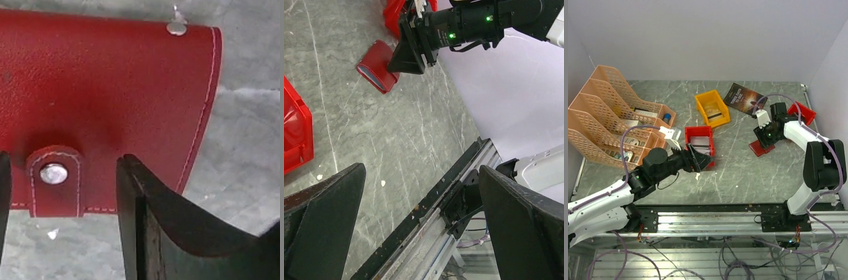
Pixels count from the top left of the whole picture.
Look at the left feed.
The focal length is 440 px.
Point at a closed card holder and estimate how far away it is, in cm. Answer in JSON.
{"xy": [61, 94], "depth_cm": 14.7}
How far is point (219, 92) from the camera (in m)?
0.172
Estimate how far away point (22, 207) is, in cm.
16.9
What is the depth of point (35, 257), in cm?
20.5
